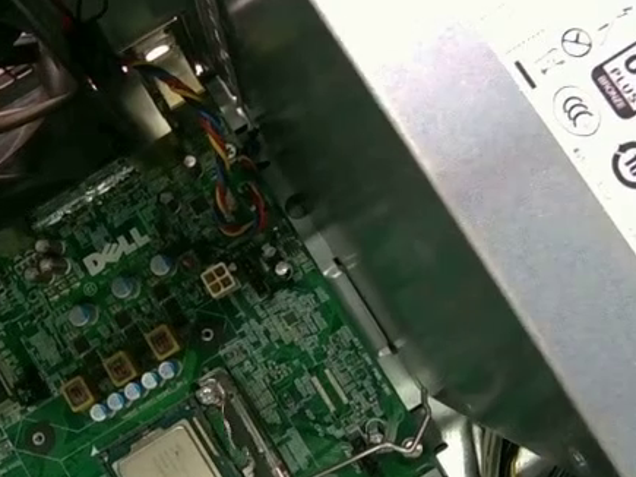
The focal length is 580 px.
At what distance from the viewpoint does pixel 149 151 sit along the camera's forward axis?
22.2 cm

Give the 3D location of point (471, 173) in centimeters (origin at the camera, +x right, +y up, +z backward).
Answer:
(2.2, 0.9, -8.3)

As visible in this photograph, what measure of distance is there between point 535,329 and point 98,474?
0.616ft

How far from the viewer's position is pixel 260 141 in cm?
22.9

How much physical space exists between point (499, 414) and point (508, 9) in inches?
3.18

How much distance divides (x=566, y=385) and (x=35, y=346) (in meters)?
0.199

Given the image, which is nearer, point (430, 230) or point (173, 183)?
point (430, 230)

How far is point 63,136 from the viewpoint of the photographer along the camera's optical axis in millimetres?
161

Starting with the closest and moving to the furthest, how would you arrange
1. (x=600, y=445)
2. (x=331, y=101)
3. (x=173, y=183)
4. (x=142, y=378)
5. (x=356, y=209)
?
(x=600, y=445) < (x=331, y=101) < (x=356, y=209) < (x=142, y=378) < (x=173, y=183)

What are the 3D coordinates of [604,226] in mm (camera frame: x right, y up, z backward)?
(40, 2, -82)

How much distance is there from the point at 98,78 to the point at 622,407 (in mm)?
124

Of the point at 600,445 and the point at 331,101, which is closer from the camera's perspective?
the point at 600,445

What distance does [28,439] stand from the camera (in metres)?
0.210

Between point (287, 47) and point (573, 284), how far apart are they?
70 mm

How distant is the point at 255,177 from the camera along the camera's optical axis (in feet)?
0.735

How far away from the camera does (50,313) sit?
0.715ft

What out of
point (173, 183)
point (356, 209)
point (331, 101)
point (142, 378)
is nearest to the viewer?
point (331, 101)

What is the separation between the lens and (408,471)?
21.2 centimetres

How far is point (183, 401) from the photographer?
0.692ft

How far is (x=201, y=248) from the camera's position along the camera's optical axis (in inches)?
8.77

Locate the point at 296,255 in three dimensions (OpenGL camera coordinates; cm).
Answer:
(-0.9, -0.7, -22.3)

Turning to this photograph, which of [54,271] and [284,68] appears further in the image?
[54,271]

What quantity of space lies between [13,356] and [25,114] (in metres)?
0.108
